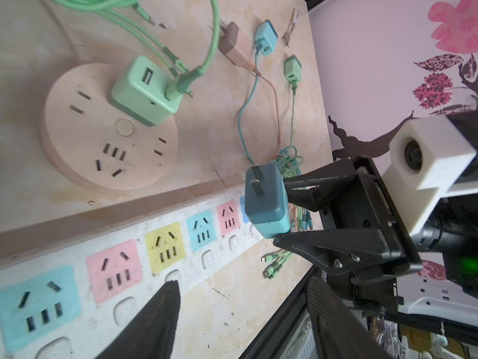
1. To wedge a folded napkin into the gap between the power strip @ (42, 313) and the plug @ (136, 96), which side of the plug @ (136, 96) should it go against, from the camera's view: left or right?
left
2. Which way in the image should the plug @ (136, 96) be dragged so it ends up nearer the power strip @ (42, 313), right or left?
left
